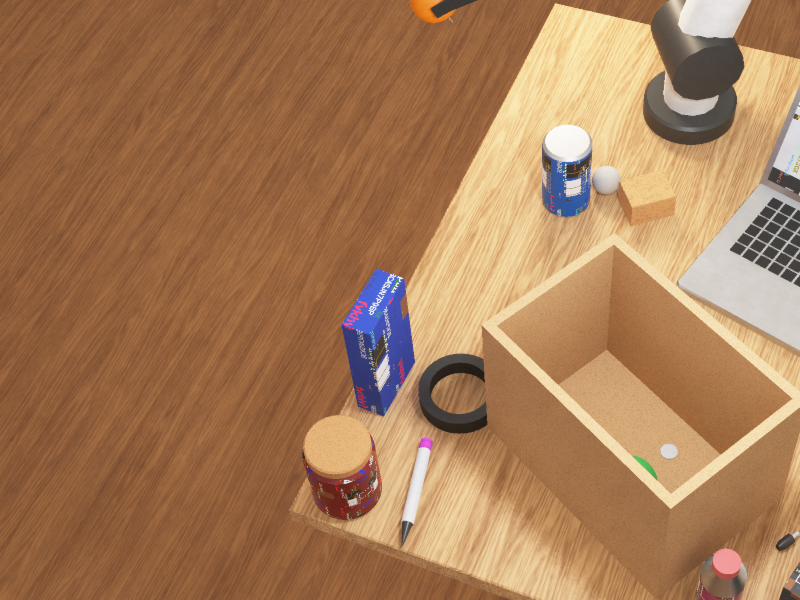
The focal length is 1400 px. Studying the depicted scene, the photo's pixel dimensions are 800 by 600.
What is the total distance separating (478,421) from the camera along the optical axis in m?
1.73

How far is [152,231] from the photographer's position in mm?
3012

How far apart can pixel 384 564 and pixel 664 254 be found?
2.970 feet

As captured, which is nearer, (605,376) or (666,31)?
(605,376)

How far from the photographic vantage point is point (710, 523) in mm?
1539

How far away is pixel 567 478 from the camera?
5.299 feet

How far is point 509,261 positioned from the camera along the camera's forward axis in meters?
1.90

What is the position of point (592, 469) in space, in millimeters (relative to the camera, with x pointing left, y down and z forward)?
(-210, 185, 1535)

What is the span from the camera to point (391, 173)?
10.020 feet

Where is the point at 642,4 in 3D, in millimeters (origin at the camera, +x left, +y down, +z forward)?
(-570, -695, 3302)

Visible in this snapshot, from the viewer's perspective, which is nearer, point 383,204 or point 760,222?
point 760,222

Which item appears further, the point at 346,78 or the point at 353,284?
the point at 346,78

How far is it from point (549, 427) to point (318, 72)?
1847 millimetres

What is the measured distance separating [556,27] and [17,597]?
4.534 feet

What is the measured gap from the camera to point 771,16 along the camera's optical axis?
324.4 cm

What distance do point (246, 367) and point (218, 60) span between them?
0.88 m

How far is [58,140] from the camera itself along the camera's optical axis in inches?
125.78
